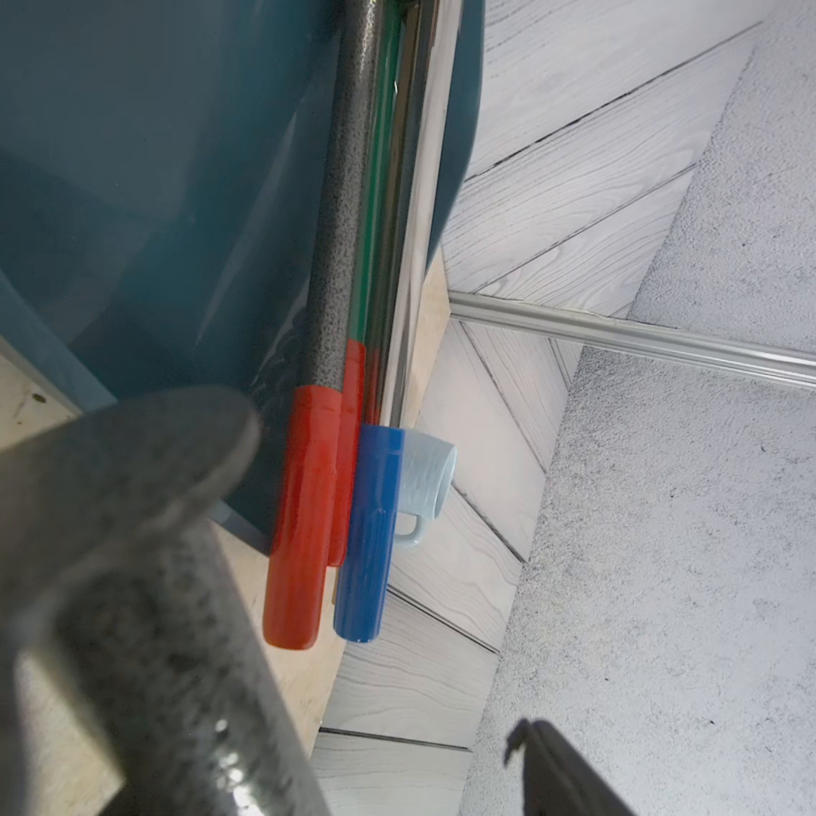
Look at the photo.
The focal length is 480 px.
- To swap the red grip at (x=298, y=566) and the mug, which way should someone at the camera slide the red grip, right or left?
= right
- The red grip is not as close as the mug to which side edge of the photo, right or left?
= right
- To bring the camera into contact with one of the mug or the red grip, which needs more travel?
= the mug
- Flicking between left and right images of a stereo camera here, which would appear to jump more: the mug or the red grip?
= the red grip
